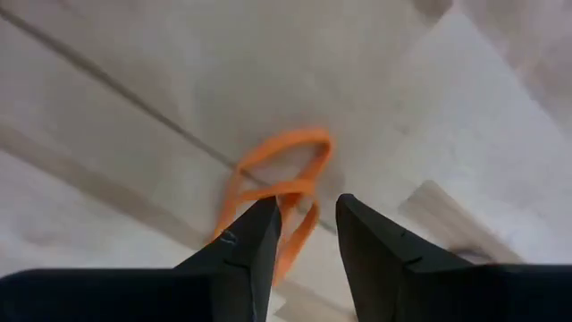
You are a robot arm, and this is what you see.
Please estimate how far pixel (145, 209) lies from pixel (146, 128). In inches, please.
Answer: 1.4 in.
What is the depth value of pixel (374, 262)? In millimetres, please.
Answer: 74 mm.
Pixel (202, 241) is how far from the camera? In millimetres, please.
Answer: 126 mm.
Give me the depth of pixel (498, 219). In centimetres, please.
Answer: 12.6 cm.
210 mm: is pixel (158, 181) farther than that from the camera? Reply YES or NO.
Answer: NO.
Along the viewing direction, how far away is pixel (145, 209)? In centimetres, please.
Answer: 11.8 cm.
